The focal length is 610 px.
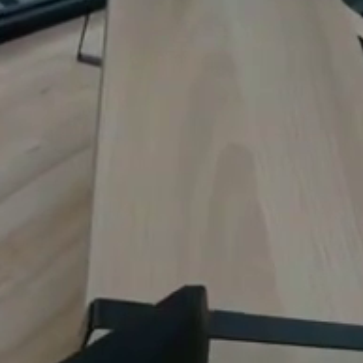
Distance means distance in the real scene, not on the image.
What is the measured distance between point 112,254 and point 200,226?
0.149 feet

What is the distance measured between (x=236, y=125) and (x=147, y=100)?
50 mm

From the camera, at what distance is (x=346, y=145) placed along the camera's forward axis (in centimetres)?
36.8

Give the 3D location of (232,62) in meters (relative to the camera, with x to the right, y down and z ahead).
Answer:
(0.034, -0.075, 0.393)

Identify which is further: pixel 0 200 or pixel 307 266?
pixel 0 200

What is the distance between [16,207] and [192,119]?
0.560 feet

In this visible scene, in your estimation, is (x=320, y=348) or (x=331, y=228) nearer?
(x=320, y=348)

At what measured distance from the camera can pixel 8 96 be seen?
0.528 meters

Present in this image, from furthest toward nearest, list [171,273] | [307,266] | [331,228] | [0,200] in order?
[0,200], [331,228], [307,266], [171,273]

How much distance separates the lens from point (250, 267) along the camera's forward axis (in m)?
0.272

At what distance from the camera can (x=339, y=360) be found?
0.219 metres

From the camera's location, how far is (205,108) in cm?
34.9

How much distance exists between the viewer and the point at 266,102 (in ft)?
1.223

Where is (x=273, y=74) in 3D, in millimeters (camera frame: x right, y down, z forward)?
(61, -70, 399)

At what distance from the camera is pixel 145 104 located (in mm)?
334

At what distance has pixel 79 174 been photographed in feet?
1.608

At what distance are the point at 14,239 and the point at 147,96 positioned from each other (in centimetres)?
15.3
